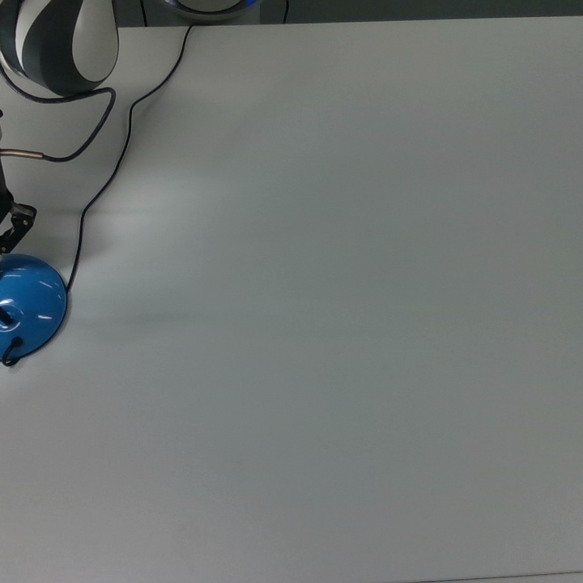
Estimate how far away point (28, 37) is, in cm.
67.0
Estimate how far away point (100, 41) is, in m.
0.68
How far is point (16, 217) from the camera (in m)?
0.81
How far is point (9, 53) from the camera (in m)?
0.69
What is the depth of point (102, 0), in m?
0.68
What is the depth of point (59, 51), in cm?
66.5
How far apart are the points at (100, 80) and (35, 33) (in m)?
0.07
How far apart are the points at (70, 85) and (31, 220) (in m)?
0.18
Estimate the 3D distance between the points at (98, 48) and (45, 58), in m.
0.05
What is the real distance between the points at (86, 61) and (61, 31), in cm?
3.5
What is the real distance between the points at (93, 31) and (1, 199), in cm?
22.0
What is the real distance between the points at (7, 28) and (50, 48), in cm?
5.4
